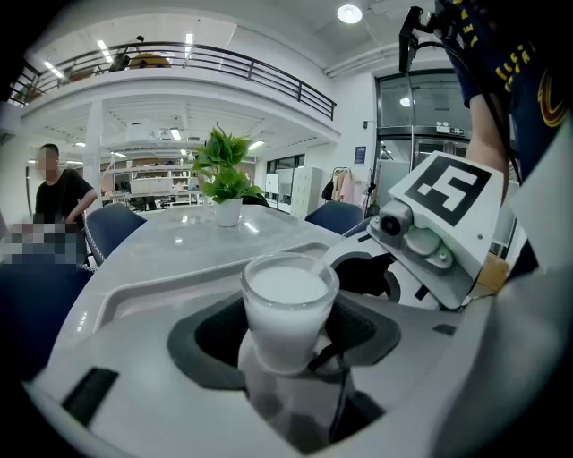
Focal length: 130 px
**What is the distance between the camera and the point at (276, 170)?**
5.73 m

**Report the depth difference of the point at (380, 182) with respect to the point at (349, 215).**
2.31 m

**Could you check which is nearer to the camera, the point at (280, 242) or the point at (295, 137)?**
The point at (280, 242)

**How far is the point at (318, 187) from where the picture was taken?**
4.24 m

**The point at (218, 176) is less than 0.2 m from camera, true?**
No

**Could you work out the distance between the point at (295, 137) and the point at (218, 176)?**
4.77 m

